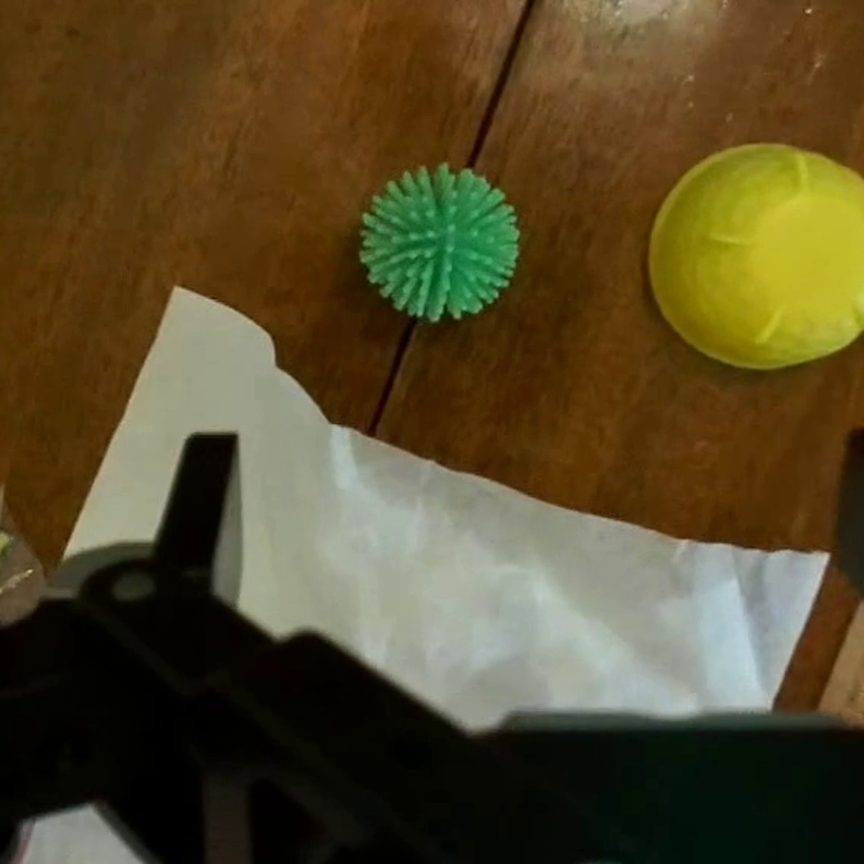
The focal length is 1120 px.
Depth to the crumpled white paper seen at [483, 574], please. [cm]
26.9 cm
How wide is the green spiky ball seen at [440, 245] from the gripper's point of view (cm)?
3.7 cm
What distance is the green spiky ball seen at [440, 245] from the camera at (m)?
0.262 m
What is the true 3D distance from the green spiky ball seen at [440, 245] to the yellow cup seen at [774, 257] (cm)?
7.7 cm
